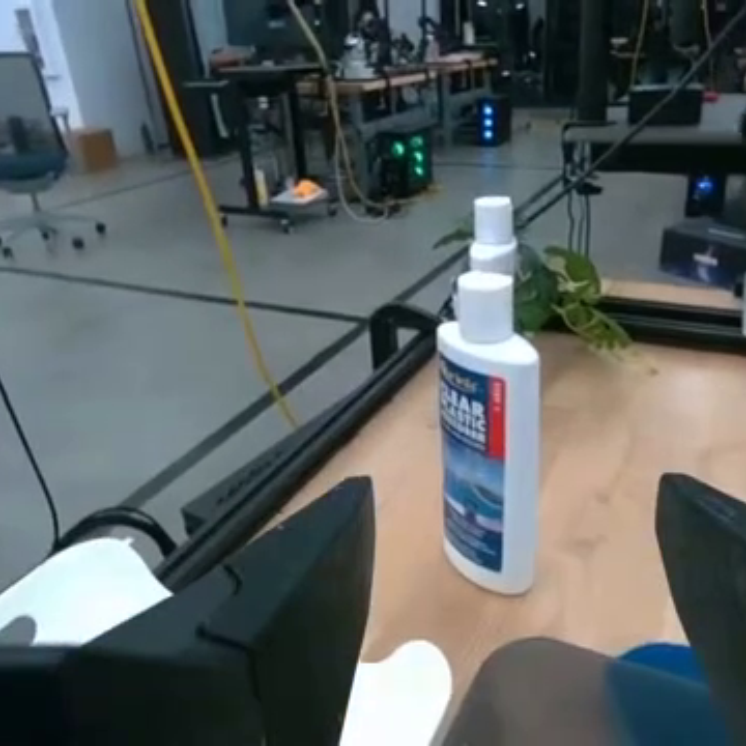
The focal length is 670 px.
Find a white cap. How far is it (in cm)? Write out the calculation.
Position in the image: (481, 287)
Endpoints: (484, 272), (484, 342)
Apparent size = 342 - 272 = 70 px
Actual size ~ 3.4 cm
Depth = focal length * actual size / apparent size = 670 * 3.4 / 70 = 32.5 cm
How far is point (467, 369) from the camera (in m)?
0.33
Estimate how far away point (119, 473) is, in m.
2.07
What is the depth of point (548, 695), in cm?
25.2
